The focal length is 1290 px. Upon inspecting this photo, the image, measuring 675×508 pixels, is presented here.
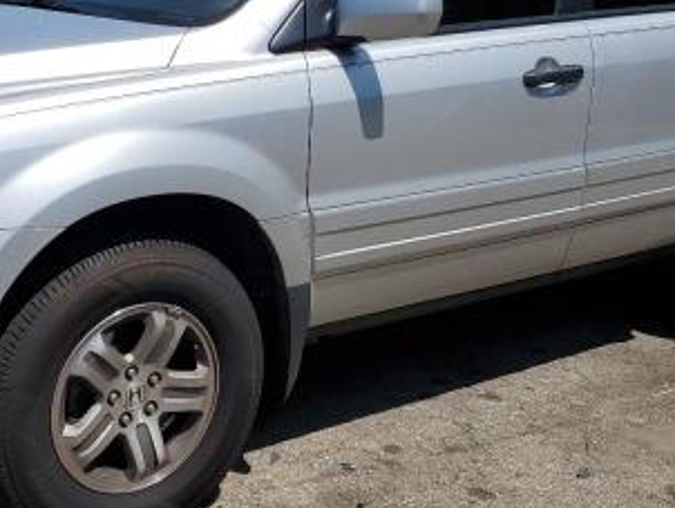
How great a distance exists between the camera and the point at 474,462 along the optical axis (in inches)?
160

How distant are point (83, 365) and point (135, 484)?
0.38m

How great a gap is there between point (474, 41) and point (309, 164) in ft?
2.52

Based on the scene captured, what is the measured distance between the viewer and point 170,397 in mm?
3393

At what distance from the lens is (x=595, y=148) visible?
4.35 metres

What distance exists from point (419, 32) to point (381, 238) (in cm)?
61

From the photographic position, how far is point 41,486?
3.14m

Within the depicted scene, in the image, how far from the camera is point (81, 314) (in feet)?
10.2

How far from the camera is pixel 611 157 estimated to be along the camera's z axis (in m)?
4.41

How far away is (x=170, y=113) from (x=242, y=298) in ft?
1.79

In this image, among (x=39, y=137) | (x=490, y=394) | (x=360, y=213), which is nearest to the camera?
(x=39, y=137)

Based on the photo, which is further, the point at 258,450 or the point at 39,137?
the point at 258,450

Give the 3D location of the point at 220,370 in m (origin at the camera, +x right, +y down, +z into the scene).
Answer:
(-0.32, 0.31, 3.45)

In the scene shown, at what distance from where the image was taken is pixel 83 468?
128 inches

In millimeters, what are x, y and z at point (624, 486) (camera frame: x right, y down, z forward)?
(848, 687, 3927)

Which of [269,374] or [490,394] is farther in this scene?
[490,394]

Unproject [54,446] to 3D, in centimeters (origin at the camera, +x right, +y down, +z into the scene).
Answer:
(-70, 48, 318)

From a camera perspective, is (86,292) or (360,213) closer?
(86,292)

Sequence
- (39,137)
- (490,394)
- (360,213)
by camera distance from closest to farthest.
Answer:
(39,137) < (360,213) < (490,394)

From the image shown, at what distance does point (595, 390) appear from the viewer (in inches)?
187

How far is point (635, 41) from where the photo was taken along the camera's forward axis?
4.44 m

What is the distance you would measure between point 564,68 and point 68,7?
159cm

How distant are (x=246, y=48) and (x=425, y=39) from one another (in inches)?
25.2
